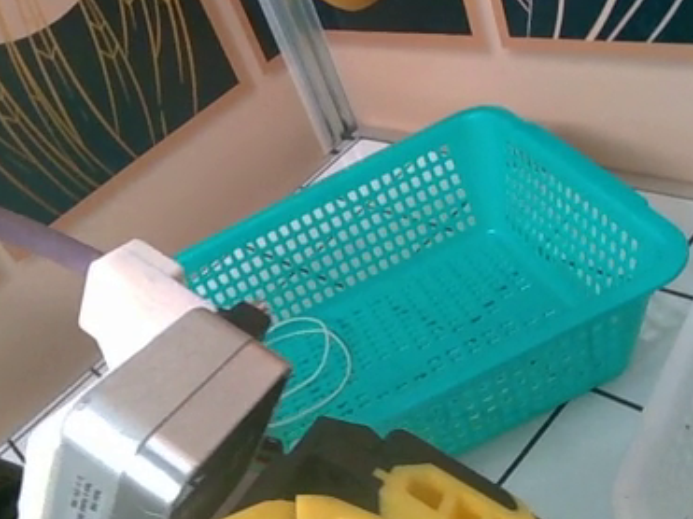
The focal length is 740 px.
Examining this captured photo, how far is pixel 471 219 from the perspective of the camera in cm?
64.8

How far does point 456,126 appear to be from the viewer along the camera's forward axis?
0.61 meters

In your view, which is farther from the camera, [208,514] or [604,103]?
[604,103]

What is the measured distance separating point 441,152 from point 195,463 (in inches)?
20.81

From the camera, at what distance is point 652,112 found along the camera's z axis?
62.5 cm

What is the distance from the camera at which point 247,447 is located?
0.446 ft

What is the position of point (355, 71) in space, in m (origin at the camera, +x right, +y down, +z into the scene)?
(0.010, -0.218, 0.863)

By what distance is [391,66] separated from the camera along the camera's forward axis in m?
0.81

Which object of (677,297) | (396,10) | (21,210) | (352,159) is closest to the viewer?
(677,297)

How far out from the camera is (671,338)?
1.678ft

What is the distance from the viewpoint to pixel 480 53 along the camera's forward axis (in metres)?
0.71

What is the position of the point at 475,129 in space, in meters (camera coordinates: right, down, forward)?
(0.103, -0.105, 0.608)

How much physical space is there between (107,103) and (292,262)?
0.28 meters

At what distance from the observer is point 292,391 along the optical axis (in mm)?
579

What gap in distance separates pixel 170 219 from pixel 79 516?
72.2 centimetres

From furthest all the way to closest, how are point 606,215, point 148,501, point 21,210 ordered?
point 21,210 → point 606,215 → point 148,501

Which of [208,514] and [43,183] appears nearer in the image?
[208,514]

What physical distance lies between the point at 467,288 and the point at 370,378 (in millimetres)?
112

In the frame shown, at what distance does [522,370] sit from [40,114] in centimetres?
51.7

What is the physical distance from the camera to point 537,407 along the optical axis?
0.48 meters

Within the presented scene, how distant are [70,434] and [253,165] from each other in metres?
0.78

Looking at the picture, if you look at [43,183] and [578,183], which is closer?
[578,183]

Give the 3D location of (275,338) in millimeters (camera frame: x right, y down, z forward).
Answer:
(-61, 68, 628)
